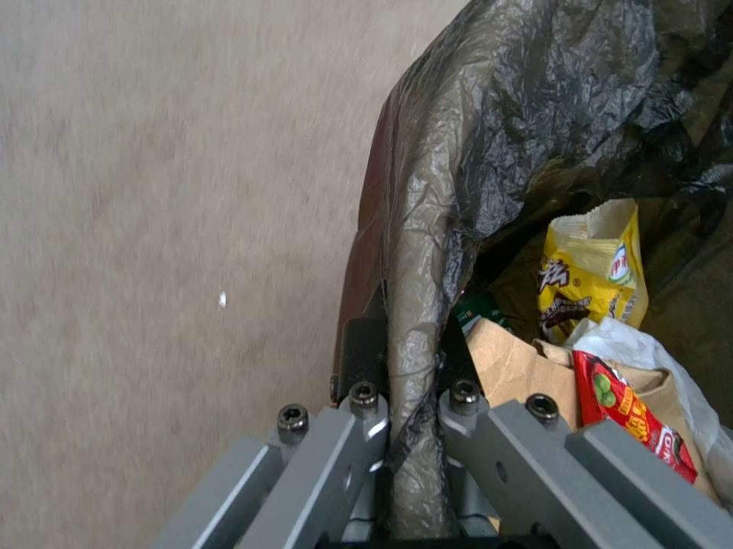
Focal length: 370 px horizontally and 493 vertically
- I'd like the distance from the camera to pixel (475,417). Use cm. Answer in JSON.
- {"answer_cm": 9.6}
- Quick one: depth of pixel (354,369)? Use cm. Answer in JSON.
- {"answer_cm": 11.2}
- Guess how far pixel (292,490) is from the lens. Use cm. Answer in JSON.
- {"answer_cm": 7.4}
